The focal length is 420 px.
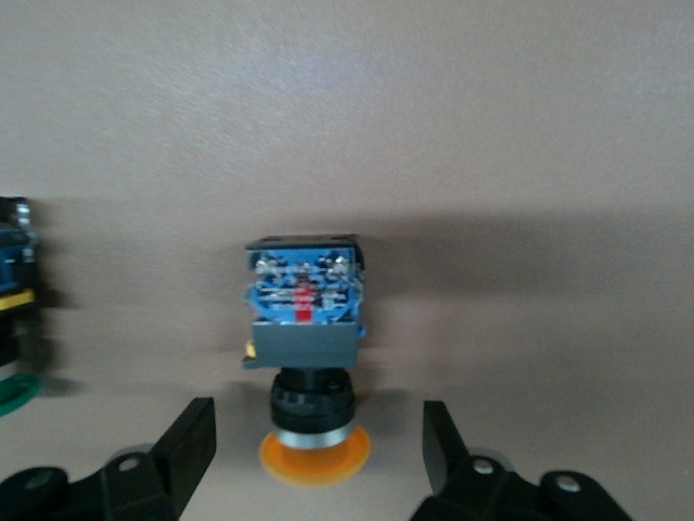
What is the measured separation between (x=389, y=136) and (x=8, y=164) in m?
0.14

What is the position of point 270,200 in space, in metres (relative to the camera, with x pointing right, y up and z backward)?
(-0.028, 0.022, -0.150)

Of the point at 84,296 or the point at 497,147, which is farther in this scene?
the point at 84,296

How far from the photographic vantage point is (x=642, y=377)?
0.16 metres

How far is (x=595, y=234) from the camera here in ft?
0.48

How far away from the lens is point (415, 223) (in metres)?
0.15

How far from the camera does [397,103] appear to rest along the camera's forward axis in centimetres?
14.0

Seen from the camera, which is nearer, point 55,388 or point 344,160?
point 344,160

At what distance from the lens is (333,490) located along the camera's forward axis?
174 mm

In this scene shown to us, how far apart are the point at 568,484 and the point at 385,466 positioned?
87 millimetres

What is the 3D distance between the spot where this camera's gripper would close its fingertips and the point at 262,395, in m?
0.03

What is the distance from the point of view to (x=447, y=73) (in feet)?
0.45

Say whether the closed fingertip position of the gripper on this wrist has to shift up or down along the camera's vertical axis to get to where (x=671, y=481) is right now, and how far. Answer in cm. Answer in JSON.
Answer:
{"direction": "down", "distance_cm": 2.6}

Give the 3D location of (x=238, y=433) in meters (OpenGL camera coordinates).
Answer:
(-0.046, -0.070, -0.170)

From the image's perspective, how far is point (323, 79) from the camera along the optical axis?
14.1 centimetres

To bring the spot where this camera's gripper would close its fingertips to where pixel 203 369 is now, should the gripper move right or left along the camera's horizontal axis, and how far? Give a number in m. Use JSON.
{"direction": "left", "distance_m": 0.047}

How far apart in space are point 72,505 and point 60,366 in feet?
0.28

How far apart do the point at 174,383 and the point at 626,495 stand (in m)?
0.19

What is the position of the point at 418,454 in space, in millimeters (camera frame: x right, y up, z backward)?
(27, -77, -168)

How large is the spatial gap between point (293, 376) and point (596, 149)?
126mm

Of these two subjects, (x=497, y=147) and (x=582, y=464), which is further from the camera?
(x=582, y=464)

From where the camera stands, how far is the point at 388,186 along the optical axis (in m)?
0.15

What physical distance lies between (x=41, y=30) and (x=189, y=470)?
155 millimetres

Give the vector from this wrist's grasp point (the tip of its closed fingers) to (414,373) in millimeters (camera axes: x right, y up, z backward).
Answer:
(36, 17, 3)

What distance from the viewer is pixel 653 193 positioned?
142 millimetres
